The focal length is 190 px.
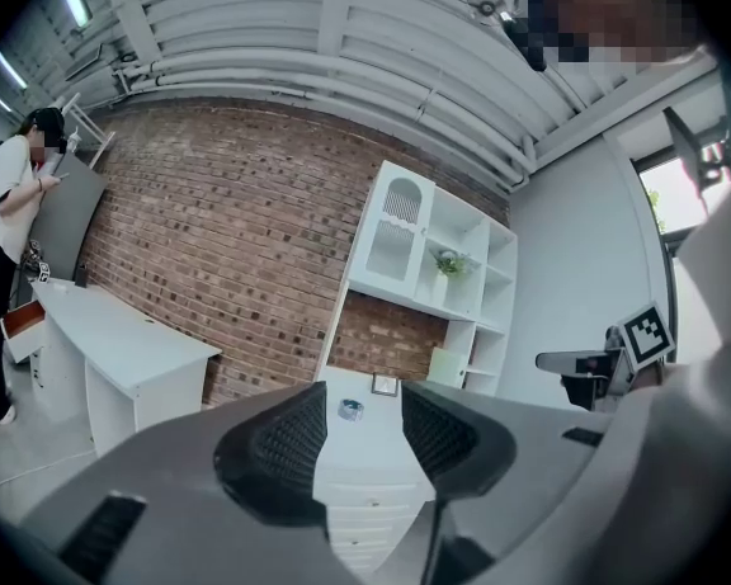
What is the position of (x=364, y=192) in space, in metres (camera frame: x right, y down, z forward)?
(-0.004, -0.665, 1.177)

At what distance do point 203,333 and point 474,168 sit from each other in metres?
2.412

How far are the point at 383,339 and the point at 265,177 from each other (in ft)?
4.165

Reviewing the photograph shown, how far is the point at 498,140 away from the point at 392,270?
133.5cm

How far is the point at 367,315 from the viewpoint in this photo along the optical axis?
3.672 ft

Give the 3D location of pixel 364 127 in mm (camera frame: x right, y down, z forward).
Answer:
(-3, -1312, 1232)

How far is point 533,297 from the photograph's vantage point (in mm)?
1157

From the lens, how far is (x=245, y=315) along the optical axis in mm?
958

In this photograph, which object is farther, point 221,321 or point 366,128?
point 366,128

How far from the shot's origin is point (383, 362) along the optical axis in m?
1.125

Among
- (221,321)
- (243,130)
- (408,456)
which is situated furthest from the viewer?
(243,130)

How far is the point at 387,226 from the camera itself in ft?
2.767

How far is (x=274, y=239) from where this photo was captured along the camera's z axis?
102.2cm

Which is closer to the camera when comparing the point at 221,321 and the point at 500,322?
the point at 221,321

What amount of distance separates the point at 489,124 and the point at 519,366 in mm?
1818

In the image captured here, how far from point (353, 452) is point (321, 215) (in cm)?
115.4

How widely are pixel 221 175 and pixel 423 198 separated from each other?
127.3cm

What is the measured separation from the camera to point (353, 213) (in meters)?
1.145

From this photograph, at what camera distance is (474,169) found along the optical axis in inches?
56.30

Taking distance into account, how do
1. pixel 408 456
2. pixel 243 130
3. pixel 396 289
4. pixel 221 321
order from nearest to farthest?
pixel 408 456, pixel 396 289, pixel 221 321, pixel 243 130

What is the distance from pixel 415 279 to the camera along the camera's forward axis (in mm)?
846

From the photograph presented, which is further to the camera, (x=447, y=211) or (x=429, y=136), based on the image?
(x=429, y=136)

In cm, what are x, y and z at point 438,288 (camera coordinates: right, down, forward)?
(37.9, -1.8, 96.1)
